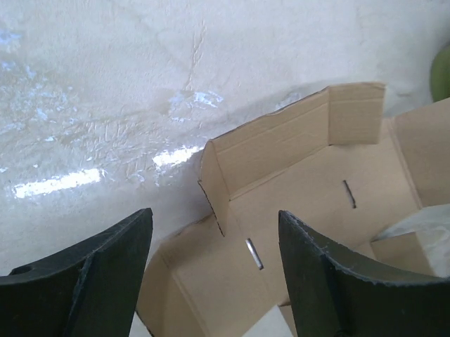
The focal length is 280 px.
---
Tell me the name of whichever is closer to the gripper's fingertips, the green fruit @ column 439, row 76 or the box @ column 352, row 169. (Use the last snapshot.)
The box
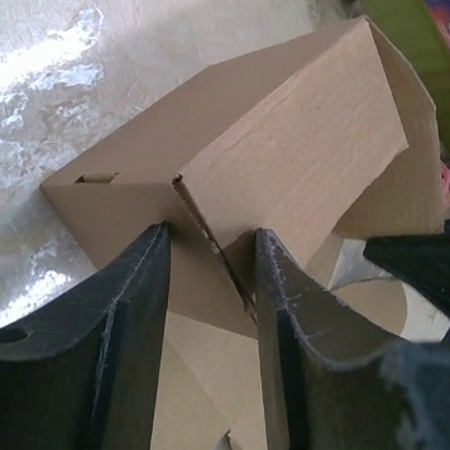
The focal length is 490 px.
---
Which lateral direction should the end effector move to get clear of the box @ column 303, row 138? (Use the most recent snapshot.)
Left
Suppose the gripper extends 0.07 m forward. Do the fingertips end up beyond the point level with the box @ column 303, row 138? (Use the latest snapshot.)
Yes
